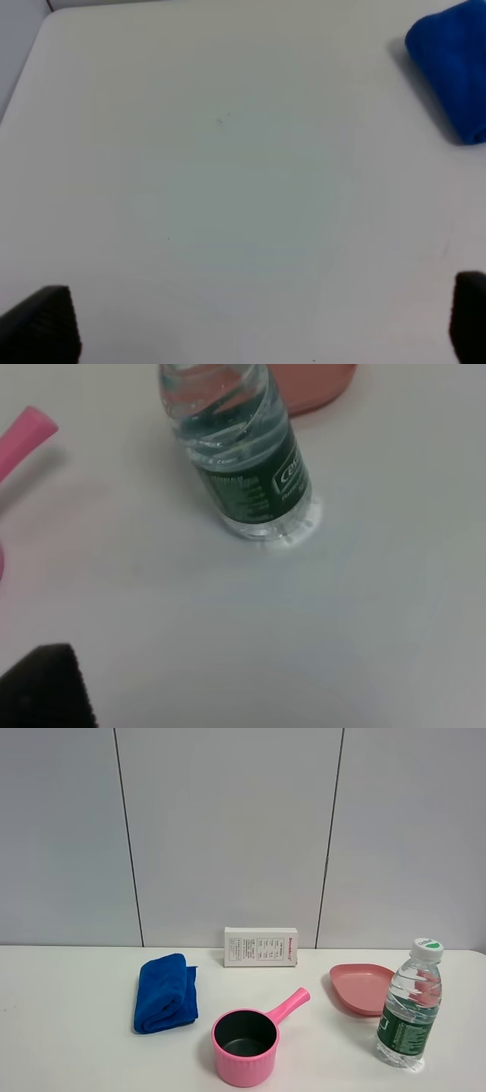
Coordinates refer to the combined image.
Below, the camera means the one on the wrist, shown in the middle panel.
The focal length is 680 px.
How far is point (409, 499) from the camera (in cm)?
38.2
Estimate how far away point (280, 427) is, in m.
0.322
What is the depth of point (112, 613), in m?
0.367
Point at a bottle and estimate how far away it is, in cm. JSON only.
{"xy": [230, 426], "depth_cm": 30.2}
